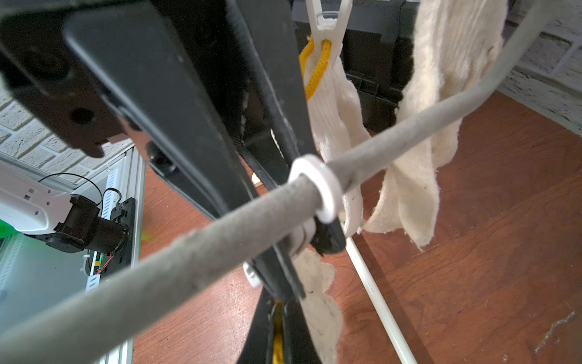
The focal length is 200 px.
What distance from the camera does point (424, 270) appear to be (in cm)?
24.3

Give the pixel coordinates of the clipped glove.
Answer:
[330,103]

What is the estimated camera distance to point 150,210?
0.492 meters

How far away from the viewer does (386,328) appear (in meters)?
0.229

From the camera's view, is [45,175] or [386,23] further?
[45,175]

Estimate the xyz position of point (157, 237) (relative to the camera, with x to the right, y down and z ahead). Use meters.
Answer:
(-0.268, 0.118, 0.443)

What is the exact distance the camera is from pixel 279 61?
6.1 cm

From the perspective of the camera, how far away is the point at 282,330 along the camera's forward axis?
0.069 m

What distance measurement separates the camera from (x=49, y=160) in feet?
2.066

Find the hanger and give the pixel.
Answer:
[175,271]

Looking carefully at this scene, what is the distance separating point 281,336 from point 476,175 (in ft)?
1.083

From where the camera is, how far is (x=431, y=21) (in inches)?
3.41

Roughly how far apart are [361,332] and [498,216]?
206 millimetres

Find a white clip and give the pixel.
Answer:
(303, 234)

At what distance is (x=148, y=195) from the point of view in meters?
0.521

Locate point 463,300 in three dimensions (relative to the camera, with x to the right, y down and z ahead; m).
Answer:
(0.198, 0.123, 0.220)

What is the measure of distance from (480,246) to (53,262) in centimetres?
88.9

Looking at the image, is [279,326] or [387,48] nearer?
[279,326]

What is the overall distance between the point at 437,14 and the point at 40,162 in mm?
968

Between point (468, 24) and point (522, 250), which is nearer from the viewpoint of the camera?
point (468, 24)

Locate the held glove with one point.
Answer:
(317, 302)
